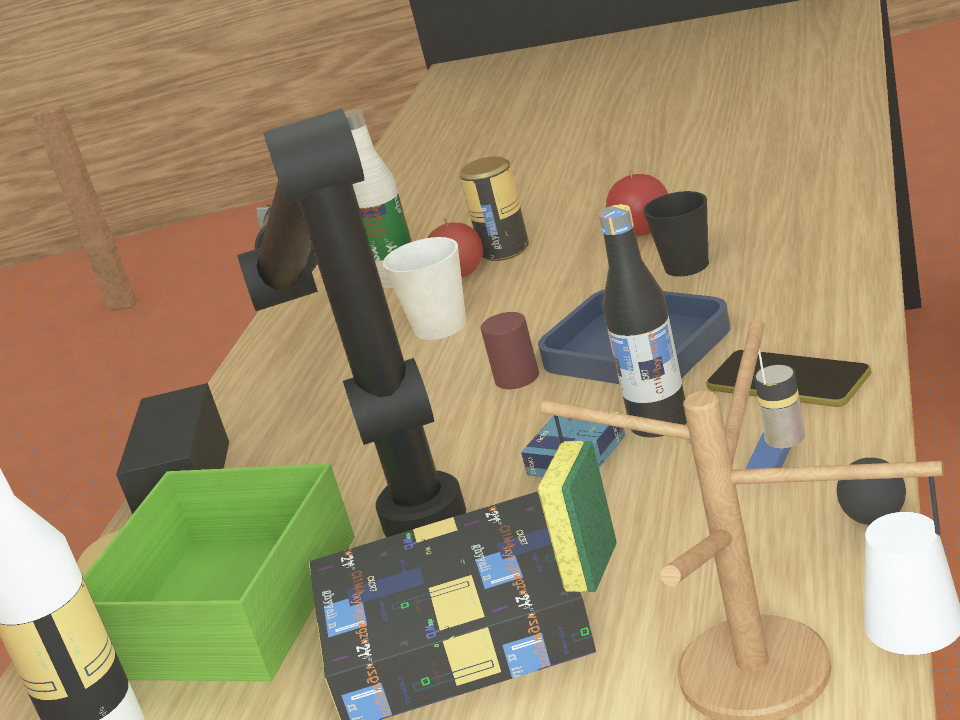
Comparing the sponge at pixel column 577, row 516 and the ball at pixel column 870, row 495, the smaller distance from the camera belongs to the sponge.
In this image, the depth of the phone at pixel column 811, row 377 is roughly 1.48 m.
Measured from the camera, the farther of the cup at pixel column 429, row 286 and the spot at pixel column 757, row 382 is the cup at pixel column 429, row 286.
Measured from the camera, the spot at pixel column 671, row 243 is 1.75 m away.
